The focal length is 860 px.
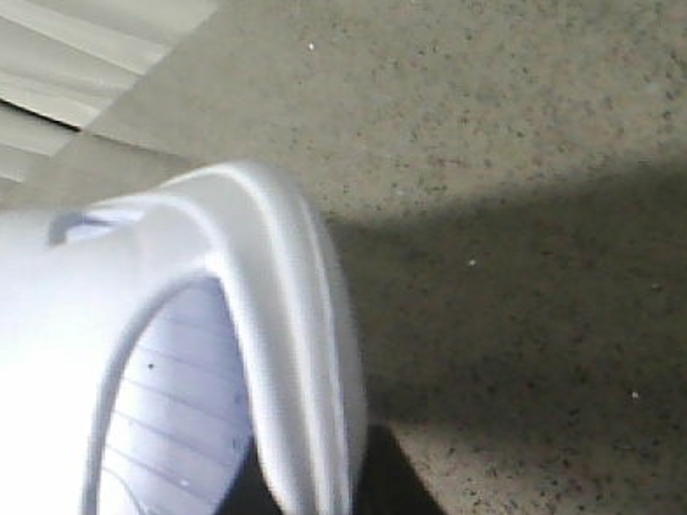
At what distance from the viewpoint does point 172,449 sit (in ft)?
0.573

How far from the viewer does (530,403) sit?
0.288 metres

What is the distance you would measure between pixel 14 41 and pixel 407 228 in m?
0.568

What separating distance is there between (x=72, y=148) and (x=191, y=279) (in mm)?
932

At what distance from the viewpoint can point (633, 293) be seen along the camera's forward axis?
10.45 inches

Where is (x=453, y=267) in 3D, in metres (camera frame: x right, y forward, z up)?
(0.044, 0.342, -0.004)

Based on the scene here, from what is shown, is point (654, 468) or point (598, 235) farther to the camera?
point (598, 235)

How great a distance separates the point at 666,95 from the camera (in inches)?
10.88

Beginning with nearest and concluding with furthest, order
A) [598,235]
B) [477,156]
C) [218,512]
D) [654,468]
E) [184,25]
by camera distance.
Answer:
[218,512] < [654,468] < [598,235] < [477,156] < [184,25]

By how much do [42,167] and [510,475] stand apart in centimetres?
95.5

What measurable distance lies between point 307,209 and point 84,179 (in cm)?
83.3

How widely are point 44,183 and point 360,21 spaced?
714 mm

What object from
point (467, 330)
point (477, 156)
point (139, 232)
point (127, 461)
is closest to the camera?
point (139, 232)

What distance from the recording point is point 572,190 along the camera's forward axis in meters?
0.299

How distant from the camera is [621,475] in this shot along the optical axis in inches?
9.87

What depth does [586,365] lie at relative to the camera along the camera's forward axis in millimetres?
272

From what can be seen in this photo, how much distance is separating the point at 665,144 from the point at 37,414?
0.211m

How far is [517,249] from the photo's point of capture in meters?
0.314

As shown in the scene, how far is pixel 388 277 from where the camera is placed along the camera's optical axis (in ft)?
1.243

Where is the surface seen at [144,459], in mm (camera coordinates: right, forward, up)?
(-41, 176, -42)

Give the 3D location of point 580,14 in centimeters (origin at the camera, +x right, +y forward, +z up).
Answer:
(8.7, 32.0, 8.9)

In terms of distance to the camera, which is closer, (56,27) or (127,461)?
(127,461)

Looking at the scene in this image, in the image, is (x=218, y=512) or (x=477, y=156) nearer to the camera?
(x=218, y=512)
